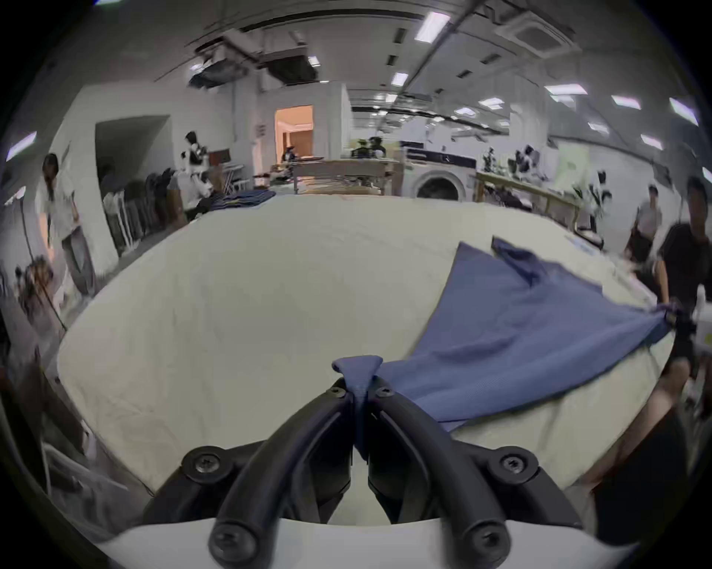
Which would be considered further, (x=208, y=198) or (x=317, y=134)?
(x=317, y=134)

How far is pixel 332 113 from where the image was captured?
182.33 inches

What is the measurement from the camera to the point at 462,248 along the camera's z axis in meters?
0.42

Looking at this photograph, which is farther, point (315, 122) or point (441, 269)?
point (315, 122)

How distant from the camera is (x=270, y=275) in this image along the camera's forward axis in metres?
0.35

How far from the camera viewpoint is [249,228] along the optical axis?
1.838 feet

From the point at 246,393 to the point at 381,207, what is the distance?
2.413 feet

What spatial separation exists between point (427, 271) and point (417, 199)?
2.412ft

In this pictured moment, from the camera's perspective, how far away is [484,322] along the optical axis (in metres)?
0.25

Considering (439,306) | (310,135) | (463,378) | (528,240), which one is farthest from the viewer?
(310,135)

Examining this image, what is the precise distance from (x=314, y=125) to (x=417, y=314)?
6.59 metres

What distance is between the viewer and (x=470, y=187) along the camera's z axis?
139.6 cm

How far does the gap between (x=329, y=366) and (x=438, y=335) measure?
0.428 ft

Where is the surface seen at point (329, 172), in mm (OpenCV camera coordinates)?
(-209, -877, 1490)

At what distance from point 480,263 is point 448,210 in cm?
51.6

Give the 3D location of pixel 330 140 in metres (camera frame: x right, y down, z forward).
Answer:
(-0.725, -4.140, 5.106)

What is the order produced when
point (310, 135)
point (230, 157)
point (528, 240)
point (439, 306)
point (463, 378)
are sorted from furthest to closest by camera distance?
1. point (310, 135)
2. point (230, 157)
3. point (528, 240)
4. point (439, 306)
5. point (463, 378)

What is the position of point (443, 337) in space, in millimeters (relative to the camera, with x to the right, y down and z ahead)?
(103, 62, 232)

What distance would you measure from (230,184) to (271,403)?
473.5 centimetres

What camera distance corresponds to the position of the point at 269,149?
16.608 ft

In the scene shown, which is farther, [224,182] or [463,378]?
[224,182]

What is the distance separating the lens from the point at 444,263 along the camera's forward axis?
15.31 inches

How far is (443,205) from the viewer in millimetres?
874
